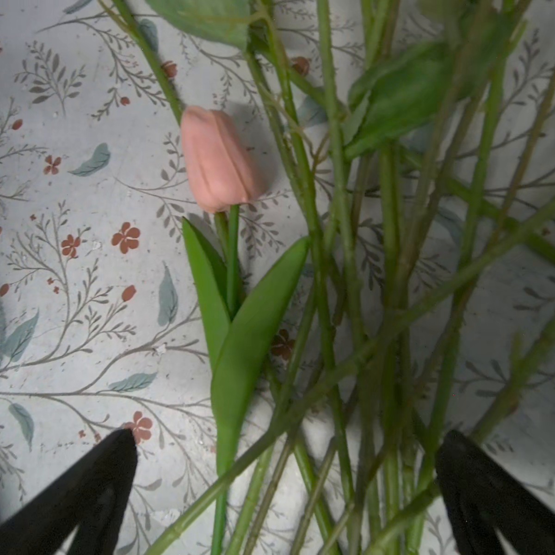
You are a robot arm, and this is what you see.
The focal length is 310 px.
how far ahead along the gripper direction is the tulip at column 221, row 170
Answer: That'd be 77 millimeters.
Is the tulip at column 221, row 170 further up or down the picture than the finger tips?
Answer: The tulip at column 221, row 170 is further up in the picture.
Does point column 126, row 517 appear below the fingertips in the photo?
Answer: Yes.
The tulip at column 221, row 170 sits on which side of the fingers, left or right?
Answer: Easy: left.
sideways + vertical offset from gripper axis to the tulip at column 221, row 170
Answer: Move 26 millimeters left and 63 millimeters up.
